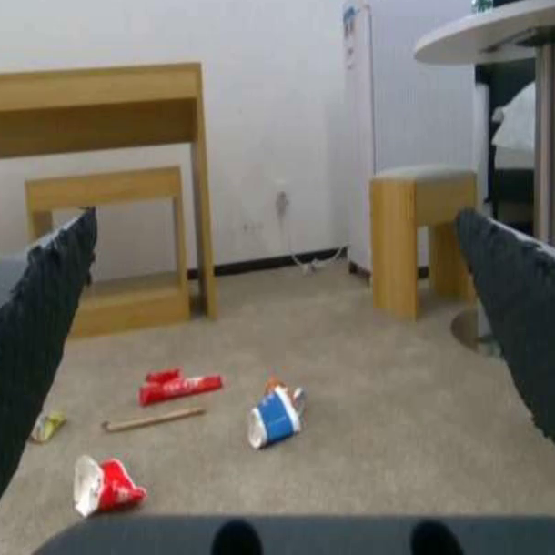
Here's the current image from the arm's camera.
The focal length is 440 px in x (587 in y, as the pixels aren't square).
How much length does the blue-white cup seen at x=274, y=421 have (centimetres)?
11.9 centimetres
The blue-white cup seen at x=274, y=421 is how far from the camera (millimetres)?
1000 millimetres
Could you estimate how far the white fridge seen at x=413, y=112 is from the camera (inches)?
78.9 inches
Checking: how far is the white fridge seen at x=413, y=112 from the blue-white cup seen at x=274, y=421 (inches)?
56.4 inches
